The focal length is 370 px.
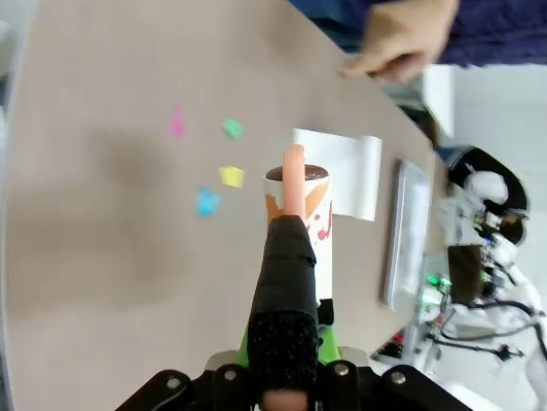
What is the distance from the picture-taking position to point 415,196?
1.030 m

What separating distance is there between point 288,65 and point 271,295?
39.4cm

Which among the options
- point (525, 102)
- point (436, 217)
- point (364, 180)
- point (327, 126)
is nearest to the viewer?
point (364, 180)

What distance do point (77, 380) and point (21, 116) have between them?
0.661 ft

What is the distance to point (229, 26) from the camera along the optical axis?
0.354 meters

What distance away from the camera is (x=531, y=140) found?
3173 mm

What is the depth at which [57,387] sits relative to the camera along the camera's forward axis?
8.98 inches

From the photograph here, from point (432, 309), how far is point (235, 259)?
2116mm

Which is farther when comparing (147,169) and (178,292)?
(178,292)

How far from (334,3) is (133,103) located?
53.8 cm

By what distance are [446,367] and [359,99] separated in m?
3.652

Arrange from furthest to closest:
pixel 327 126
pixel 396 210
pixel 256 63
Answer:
pixel 396 210 > pixel 327 126 > pixel 256 63

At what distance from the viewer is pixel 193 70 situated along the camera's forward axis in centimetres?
32.1

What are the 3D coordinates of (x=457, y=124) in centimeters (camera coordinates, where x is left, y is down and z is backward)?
(-201.3, -88.6, -369.0)

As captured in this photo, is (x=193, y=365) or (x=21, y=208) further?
(x=193, y=365)

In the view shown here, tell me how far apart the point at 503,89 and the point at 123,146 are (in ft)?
13.396

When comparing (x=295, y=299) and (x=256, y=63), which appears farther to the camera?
(x=256, y=63)

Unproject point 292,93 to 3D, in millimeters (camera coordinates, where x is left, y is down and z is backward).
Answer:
(-25, -142, -458)

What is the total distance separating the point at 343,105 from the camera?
23.12 inches

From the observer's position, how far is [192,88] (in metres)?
0.323

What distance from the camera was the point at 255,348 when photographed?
9.9 centimetres

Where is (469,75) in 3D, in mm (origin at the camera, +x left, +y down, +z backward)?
(-2136, -1401, -3507)

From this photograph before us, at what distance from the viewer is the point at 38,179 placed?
8.49 inches
